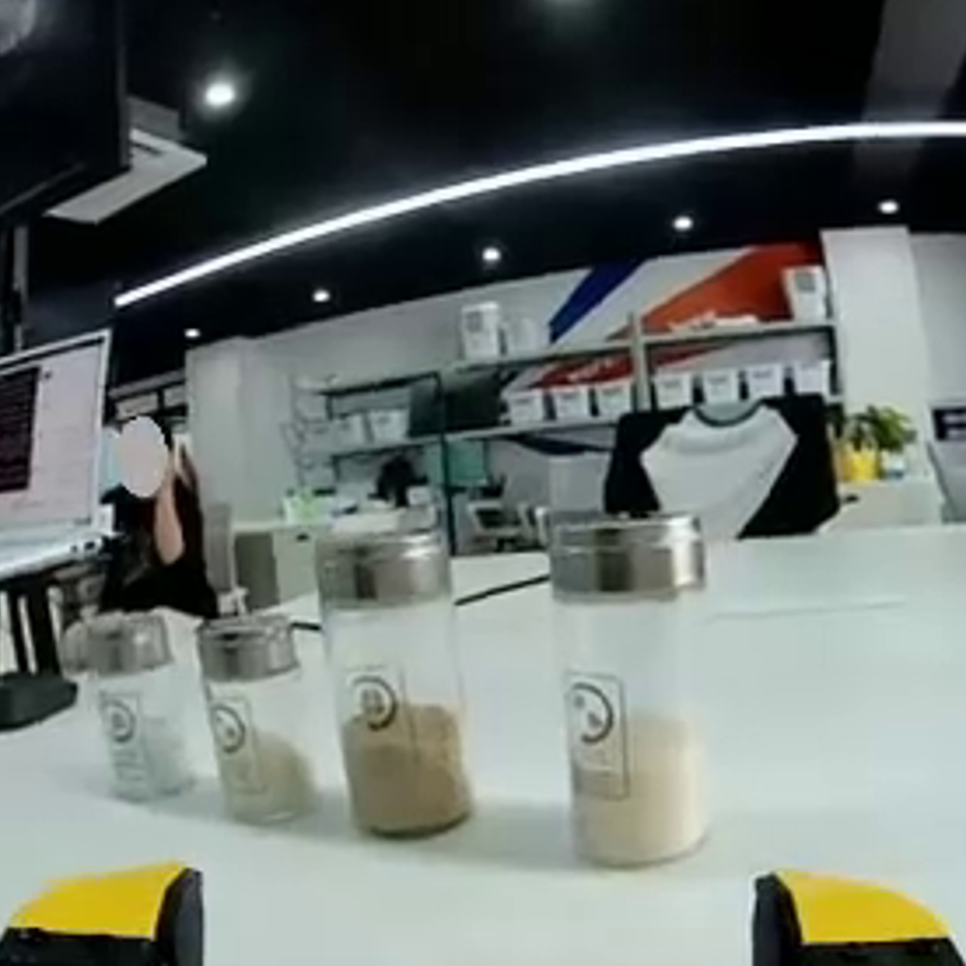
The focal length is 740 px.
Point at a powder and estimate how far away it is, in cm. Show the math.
Position in the image: (404, 775)
Endpoints: (350, 780), (464, 761)
Apparent span = √((464 - 350)² + (780 - 761)²) = 116 px
Physical span ≈ 4.7 cm
Depth = focal length · physical span / apparent span = 740 · 4.7 / 116 = 30.0 cm
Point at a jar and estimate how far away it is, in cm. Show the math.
Position in the image: (621, 575)
Endpoints: (565, 689), (694, 689)
Apparent span = 694 - 565 = 129 px
Physical span ≈ 4.4 cm
Depth = focal length · physical span / apparent span = 740 · 4.4 / 129 = 25.2 cm
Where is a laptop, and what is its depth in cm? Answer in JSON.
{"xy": [1, 505], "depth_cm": 75.8}
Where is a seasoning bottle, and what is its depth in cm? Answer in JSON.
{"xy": [250, 663], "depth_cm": 30.8}
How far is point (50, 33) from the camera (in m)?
0.584
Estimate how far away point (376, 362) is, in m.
5.623
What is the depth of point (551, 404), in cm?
543.0
